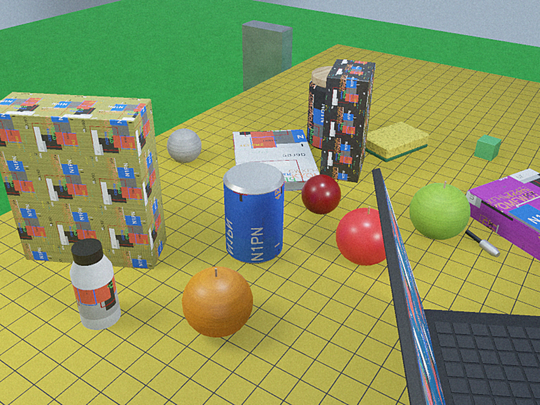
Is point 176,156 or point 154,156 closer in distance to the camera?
point 154,156

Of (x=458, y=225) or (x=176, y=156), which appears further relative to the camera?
(x=176, y=156)

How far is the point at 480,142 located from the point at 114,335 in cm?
67.0

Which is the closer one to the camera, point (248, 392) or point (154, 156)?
point (248, 392)

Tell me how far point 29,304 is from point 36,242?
0.084 m

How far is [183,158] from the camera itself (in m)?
0.883

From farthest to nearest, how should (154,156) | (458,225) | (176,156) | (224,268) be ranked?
(176,156) → (458,225) → (154,156) → (224,268)

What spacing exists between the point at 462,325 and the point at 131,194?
1.281ft

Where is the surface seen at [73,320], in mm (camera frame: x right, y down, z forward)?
(-217, 130, 602)

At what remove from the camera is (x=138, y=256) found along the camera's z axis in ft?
2.188

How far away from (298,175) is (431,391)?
1.689ft

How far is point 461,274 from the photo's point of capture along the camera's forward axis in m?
0.675

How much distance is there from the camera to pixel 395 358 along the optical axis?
0.561m

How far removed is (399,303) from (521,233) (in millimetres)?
427

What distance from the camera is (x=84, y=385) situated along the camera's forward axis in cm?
52.9

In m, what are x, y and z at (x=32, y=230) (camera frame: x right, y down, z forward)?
(-0.289, 0.034, 0.663)

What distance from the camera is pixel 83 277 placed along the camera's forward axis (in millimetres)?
554

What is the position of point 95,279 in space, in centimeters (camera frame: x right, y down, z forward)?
(-17.8, 7.9, 55.6)

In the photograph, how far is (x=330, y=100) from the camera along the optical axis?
0.801m

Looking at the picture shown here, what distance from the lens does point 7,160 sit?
2.008ft

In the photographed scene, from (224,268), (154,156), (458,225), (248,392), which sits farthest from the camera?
(458,225)

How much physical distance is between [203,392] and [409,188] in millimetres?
475

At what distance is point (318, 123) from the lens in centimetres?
92.7
